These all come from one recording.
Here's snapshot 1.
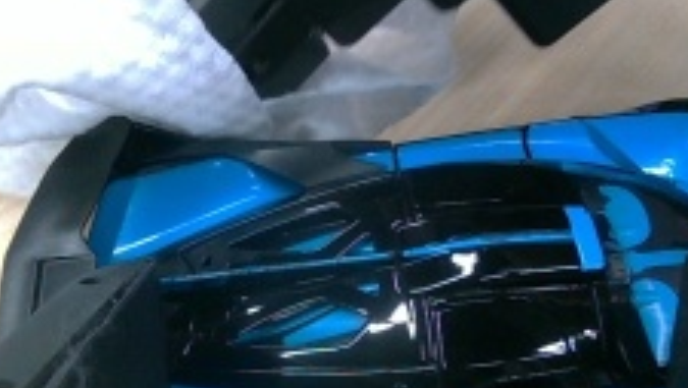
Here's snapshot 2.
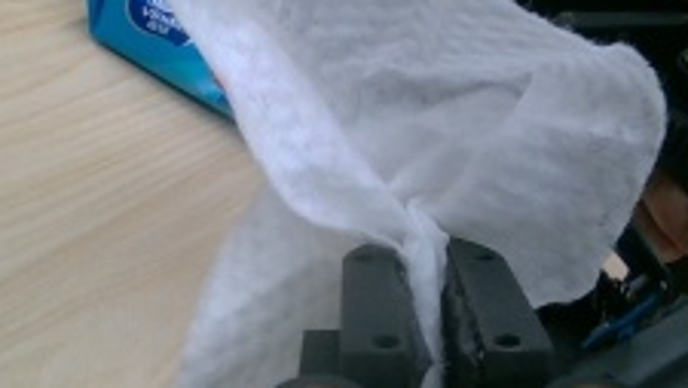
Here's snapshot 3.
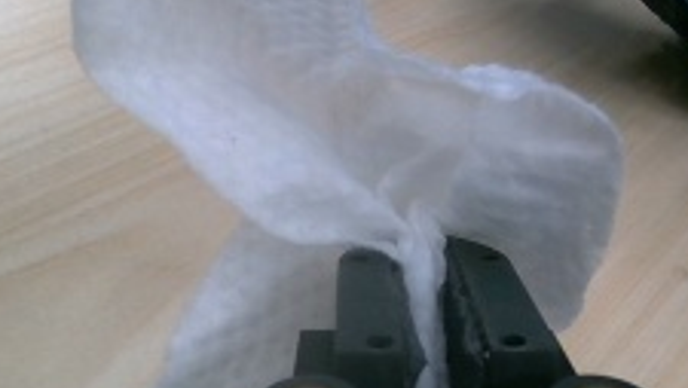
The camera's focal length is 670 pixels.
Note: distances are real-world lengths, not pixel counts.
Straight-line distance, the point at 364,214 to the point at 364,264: 1.0 centimeters.
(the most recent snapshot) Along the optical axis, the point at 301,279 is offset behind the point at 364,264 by 2.4 centimeters.
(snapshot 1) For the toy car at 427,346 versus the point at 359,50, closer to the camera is the toy car at 427,346.
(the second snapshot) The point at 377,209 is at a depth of 10.3 centimeters.
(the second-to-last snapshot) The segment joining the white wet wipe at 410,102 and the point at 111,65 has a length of 25.5 centimeters.
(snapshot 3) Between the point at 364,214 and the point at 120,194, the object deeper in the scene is the point at 120,194.
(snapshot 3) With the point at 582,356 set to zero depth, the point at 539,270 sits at -5.2 centimeters.
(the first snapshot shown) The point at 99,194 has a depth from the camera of 11.4 centimeters.
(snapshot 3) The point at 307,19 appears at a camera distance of 13.2 centimeters.
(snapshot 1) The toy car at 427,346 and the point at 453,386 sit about 0.7 centimeters from each other.
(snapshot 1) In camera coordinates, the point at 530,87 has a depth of 16.7 centimeters.
